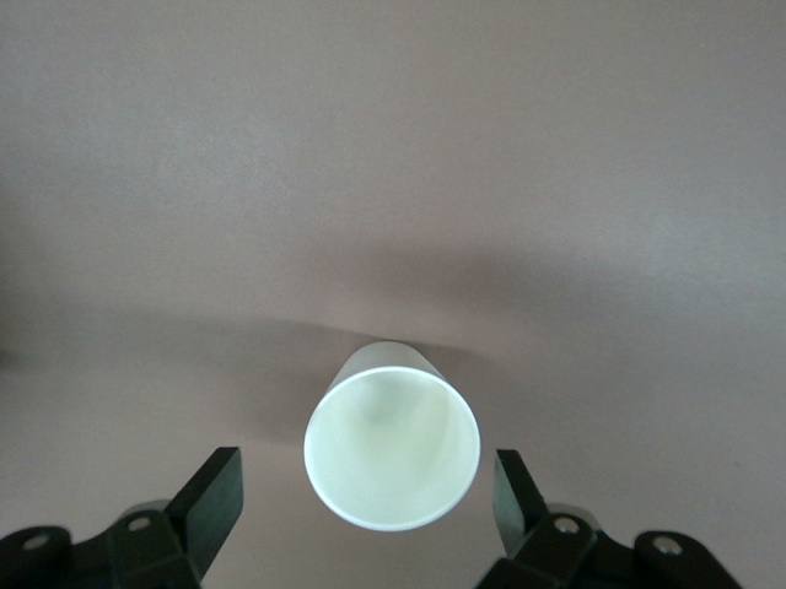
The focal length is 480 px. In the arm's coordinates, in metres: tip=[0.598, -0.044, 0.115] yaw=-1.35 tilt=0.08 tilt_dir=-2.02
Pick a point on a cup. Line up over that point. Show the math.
Cup: at (402, 408)
Where the gripper would land: (366, 376)
Gap right in the picture ~ 0.021 m
Gap up in the picture ~ -0.020 m
Picture right, in the arm's axes = (cos(yaw), sin(yaw)) = (cos(-1.35), sin(-1.35)) = (0.219, -0.976)
Picture up, in the arm's axes = (-sin(yaw), cos(yaw)) = (0.976, 0.219)
Move = gap right * picture right + gap up * picture up = 0.021 * (0.219, -0.976) + (-0.020) * (0.976, 0.219) = (-0.015, -0.025) m
Goal = tip + move = (0.598, -0.044) + (-0.015, -0.025) = (0.583, -0.069) m
Length of the move = sqrt((-0.015)**2 + (-0.025)**2) = 0.029 m
Lined up to begin with (within 0.02 m)? 0.029 >= 0.02, so no
